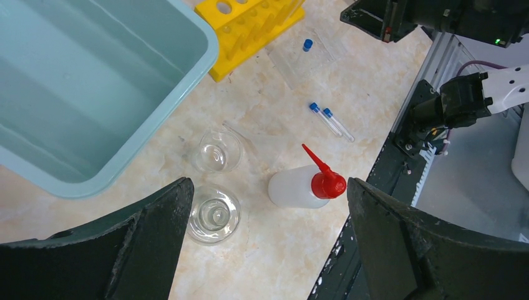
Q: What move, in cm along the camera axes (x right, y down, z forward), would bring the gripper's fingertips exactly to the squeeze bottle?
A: 4.5, 2.8, 19.6
